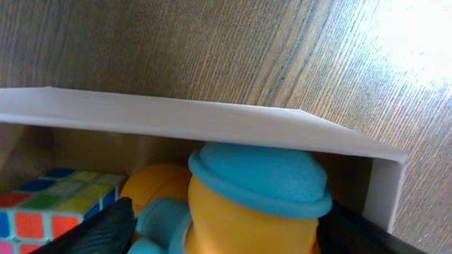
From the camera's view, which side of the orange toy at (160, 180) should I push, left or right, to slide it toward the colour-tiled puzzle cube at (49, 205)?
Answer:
right
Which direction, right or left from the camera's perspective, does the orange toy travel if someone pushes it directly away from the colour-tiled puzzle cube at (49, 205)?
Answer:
right
